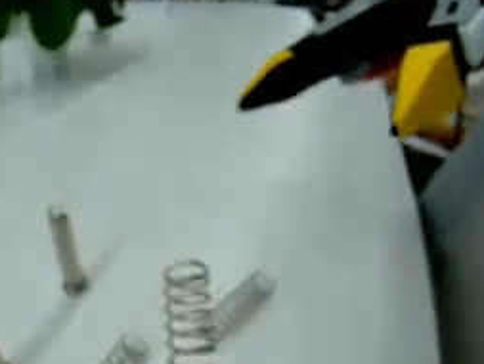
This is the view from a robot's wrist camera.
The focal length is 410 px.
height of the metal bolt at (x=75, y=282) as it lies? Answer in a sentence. The metal bolt at (x=75, y=282) rises 57 mm from the tabletop.
